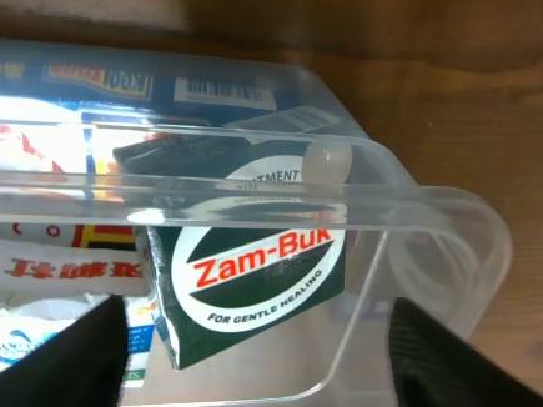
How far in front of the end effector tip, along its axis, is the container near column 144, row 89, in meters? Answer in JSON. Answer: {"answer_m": 0.035}
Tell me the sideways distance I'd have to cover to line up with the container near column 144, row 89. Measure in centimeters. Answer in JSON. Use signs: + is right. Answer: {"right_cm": -3.0}
